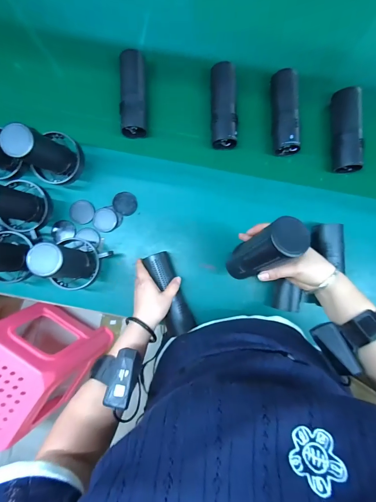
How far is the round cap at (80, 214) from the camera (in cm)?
56.9
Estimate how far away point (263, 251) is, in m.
0.367
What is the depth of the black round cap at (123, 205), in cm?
55.9
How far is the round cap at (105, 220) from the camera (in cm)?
55.9
